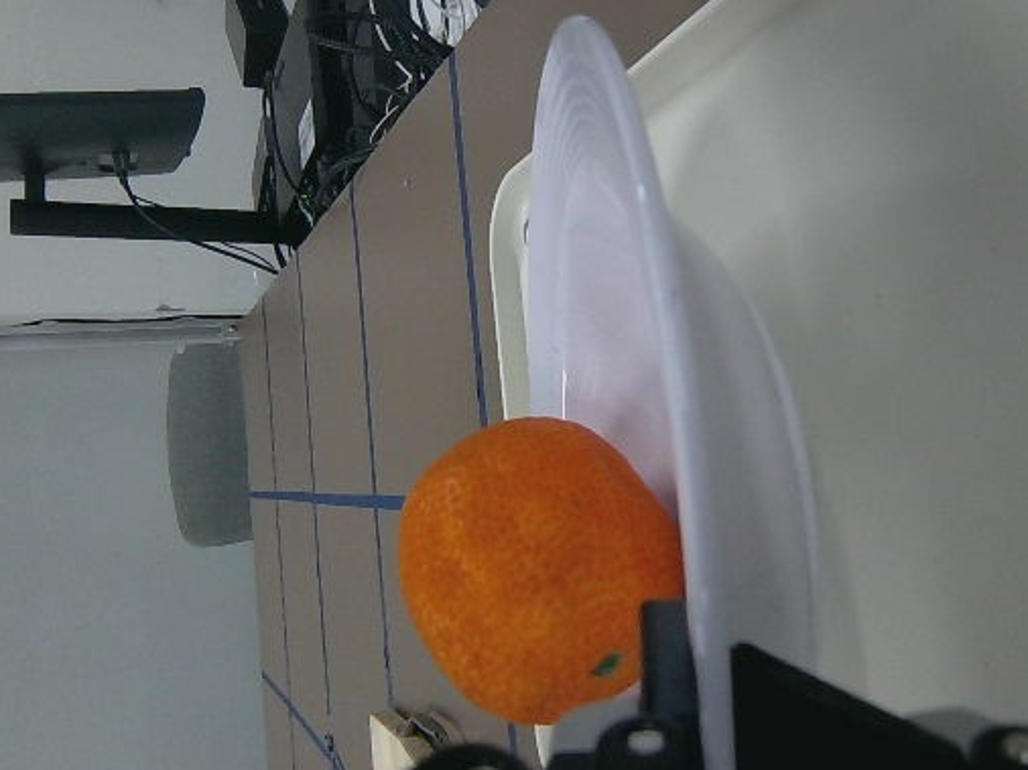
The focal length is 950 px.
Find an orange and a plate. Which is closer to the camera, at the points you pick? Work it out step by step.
Orange: at (539, 543), depth ≈ 19.1 cm
Plate: at (630, 340), depth ≈ 25.3 cm
Depths: 19.1 < 25.3
Closer to the camera: orange
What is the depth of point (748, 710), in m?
0.12
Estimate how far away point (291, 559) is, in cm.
99.5
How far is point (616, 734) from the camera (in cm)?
11.3
